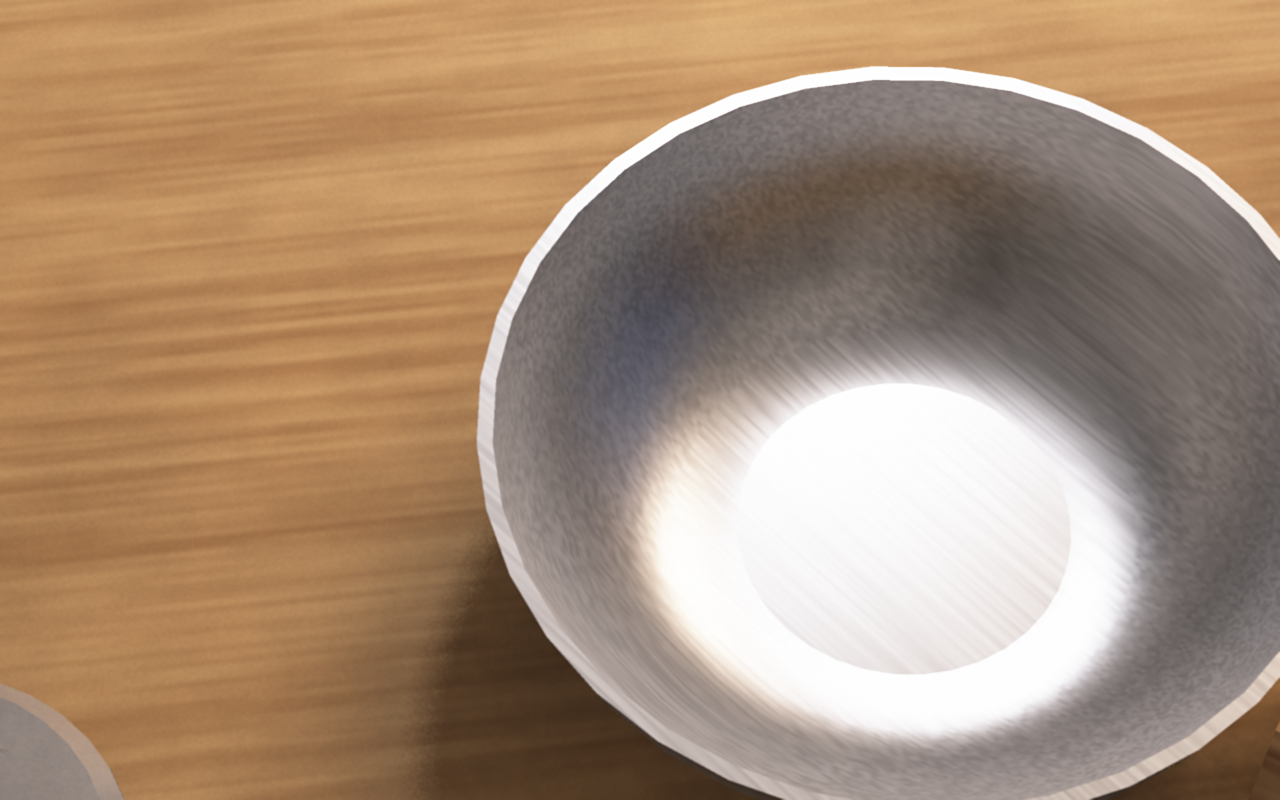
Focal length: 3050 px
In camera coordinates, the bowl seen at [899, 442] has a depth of 25 inches.
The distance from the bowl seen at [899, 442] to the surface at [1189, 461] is 2 inches.
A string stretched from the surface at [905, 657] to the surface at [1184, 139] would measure 6 inches.
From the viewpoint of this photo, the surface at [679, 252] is 25 inches away.
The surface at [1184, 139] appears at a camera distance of 27 inches.
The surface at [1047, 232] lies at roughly 25 inches from the camera.
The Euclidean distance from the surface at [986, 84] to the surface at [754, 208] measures 2 inches.
